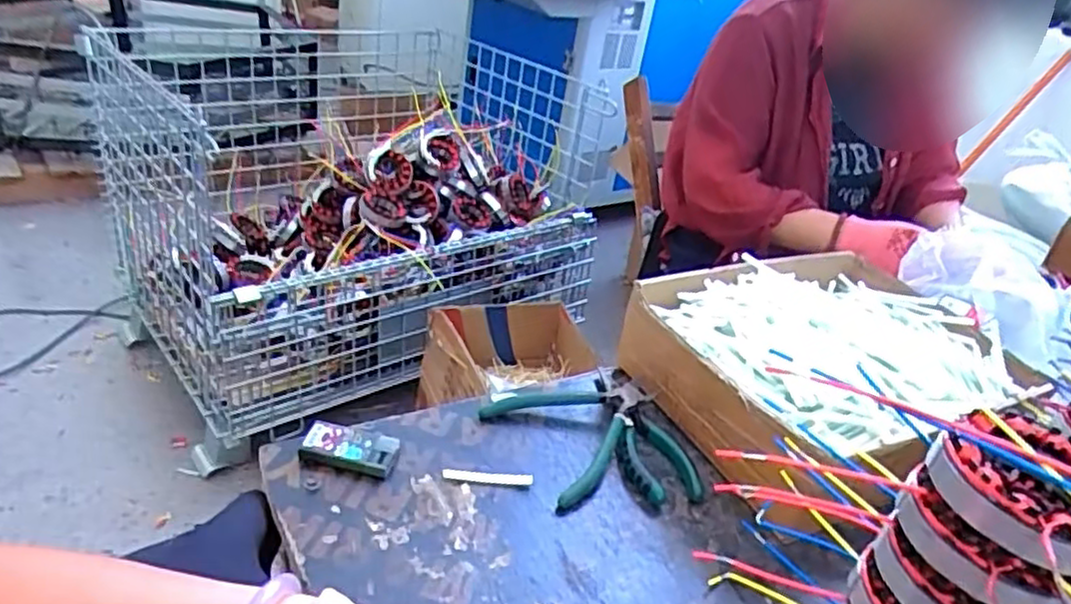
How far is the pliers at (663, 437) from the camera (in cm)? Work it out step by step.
Edge pixels: (610, 374), (704, 489)
Actual size across the view ≈ 12.6 cm
Size in the image = √((704 − 610)² + (489 − 374)²) = 149 px
Focal length ≈ 710 px
Distance = focal length × actual size ÷ size in the image = 710 × 12.6 ÷ 149 = 60.0 cm
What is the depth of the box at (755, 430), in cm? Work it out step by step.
Edge pixels: (628, 296), (915, 296)
Actual size across the view ≈ 26.5 cm
Size in the image = 915 − 628 = 287 px
Distance = focal length × actual size ÷ size in the image = 710 × 26.5 ÷ 287 = 65.6 cm
